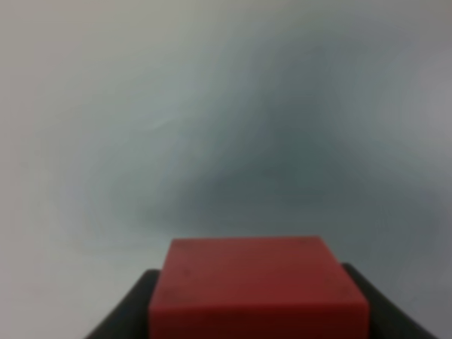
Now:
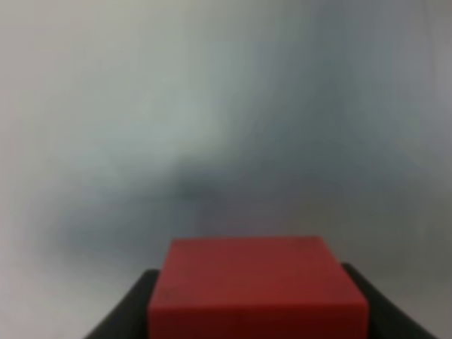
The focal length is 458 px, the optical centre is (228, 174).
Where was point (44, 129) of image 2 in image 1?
[33, 211]
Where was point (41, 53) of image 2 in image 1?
[33, 161]
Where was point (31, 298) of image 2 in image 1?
[22, 331]
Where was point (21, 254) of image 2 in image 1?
[15, 299]
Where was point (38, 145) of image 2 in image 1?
[29, 222]
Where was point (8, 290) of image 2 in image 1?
[6, 326]
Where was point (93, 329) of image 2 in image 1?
on the gripper
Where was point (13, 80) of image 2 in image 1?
[13, 179]
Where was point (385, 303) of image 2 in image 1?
on the gripper
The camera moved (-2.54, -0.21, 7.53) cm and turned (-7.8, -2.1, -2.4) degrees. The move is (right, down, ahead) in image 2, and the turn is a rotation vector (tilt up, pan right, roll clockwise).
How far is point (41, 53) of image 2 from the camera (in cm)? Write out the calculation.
Match in image 1: (33, 161)
Lens distortion: small
With the camera's turn undone = (33, 161) rotated by (7.8, 2.1, 2.4) degrees = (52, 91)
Shift in y = 91 - 53 = 38 px
Pixels from centre = 91 - 174 = -83 px
Depth = (focal length × move down - pixels from centre × move ahead) / shift = (458 × (-0.21) - (-83) × 7.53) / 38 = (-96.18 - (-624.99)) / 38 = 528.81 / 38 = 13.9 cm
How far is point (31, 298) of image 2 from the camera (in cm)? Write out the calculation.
Match in image 1: (22, 331)
Lens distortion: small
With the camera's turn undone = (22, 331) rotated by (7.8, 2.1, 2.4) degrees = (44, 254)
Shift in y = 254 - 298 = -44 px
Pixels from centre = 254 - 174 = 80 px
Depth = (focal length × move down - pixels from centre × move ahead) / shift = (458 × (-0.21) - 80 × 7.53) / (-44) = (-96.18 - 602.4) / (-44) = -698.58 / (-44) = 15.9 cm
